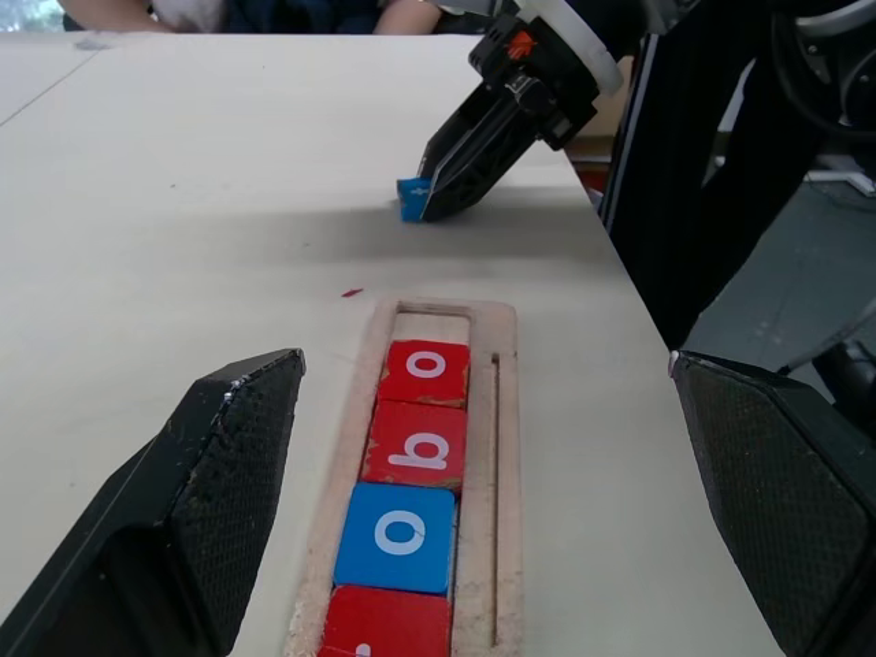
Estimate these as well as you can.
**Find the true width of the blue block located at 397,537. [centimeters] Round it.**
About 3cm

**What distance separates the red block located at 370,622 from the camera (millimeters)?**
About 136mm

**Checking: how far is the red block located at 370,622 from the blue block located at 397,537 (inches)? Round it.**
About 1in

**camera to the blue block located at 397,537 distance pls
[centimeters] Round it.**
About 15cm

